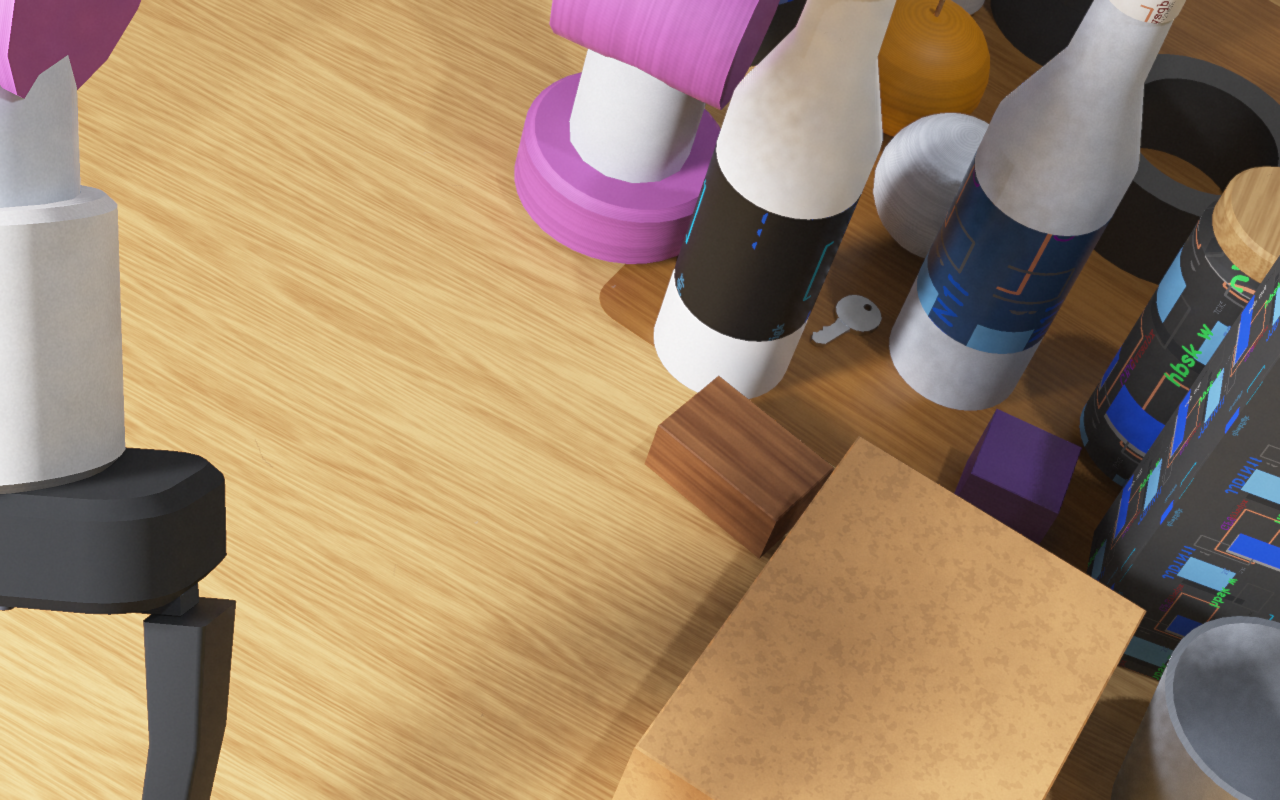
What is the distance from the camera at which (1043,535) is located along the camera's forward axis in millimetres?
855

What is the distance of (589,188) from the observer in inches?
35.52

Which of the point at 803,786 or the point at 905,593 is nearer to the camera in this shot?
the point at 803,786

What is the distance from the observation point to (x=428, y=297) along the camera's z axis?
2.930 feet

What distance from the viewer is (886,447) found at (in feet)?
2.937

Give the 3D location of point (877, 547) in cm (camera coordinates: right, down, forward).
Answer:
(8.6, 5.3, 76.0)

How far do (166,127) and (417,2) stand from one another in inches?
5.81

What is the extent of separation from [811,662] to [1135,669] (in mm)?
188

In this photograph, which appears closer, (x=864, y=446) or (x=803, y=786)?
(x=803, y=786)

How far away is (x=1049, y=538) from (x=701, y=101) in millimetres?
235

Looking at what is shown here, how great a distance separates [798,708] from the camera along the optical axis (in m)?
0.712

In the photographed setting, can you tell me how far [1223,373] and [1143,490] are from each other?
0.075 meters

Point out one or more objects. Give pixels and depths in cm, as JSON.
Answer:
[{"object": "block", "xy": [737, 465], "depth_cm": 83.7}]

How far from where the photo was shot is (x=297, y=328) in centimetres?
86.8

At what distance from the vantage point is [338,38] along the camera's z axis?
97.7 cm

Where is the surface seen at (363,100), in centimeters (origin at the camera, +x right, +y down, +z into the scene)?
(-12.5, -13.6, 95.6)

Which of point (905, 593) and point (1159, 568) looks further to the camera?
point (1159, 568)

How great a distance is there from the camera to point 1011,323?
87.1 centimetres
